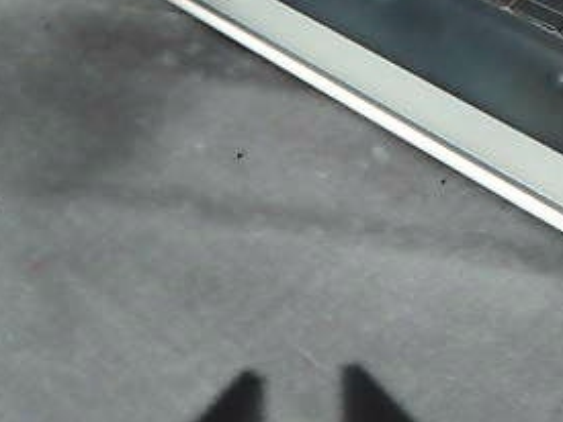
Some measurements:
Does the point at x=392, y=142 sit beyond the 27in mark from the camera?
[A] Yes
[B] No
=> B
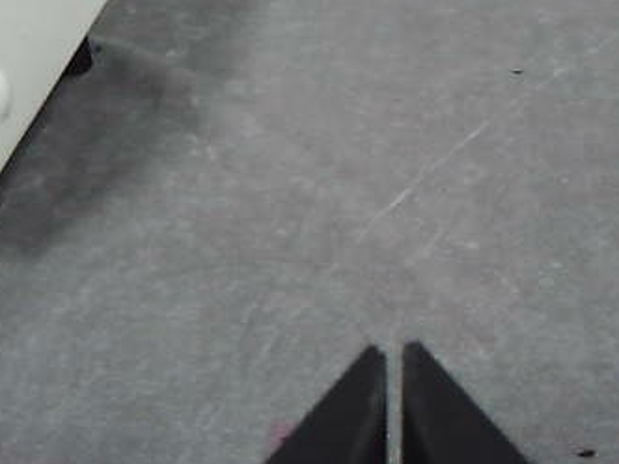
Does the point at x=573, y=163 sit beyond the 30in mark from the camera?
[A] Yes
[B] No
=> B
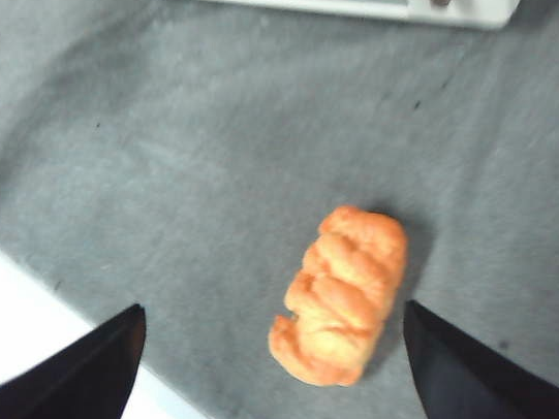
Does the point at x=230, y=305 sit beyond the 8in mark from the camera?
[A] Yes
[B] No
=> A
